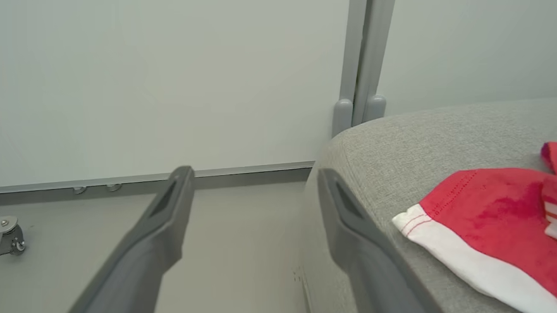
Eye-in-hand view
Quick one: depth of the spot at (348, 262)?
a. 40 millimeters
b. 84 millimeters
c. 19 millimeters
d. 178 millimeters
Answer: b
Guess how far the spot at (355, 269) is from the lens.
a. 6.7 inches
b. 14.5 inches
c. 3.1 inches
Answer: c
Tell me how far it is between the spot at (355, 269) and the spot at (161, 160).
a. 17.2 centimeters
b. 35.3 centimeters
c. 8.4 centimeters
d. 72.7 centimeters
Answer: d
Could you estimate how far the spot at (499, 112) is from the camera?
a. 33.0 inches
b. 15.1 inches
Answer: b
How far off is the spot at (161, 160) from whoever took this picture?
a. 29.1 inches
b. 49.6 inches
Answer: a
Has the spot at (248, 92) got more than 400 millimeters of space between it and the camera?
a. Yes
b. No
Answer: a
